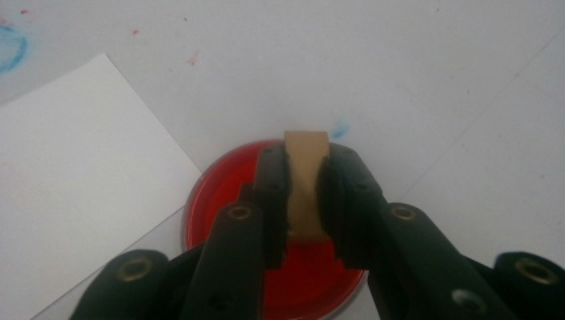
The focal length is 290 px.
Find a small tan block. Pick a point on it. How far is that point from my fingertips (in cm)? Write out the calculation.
Where the fingertips would meet: at (304, 182), depth ≈ 11.2 cm
Small tan block: at (305, 183), depth ≈ 9.7 cm
Forward = object depth - fingertip depth = 9.7 - 11.2 = -1.5 cm
Right of the fingertips ≈ -0.1 cm
Down from the fingertips ≈ -0.1 cm
Distance = sqrt(forward^2 + right^2 + down^2) = sqrt((-1.5)^2 + (-0.1)^2 + (-0.1)^2) = 1.5 cm
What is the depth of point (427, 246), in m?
0.061
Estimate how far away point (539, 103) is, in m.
0.173
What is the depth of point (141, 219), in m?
0.130
